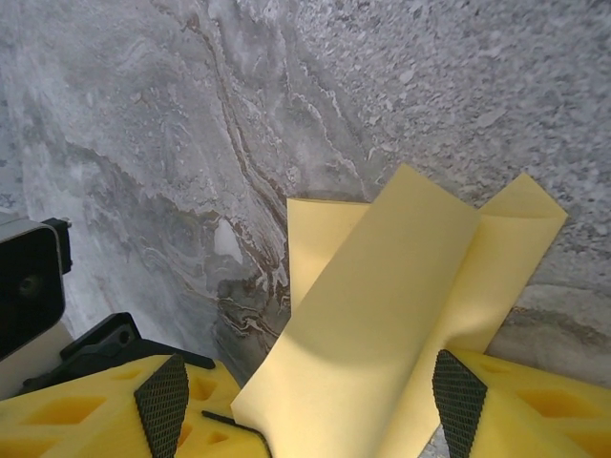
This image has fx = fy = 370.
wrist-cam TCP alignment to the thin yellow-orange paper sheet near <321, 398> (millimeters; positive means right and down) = [3, 13]
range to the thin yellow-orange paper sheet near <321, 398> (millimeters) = 101
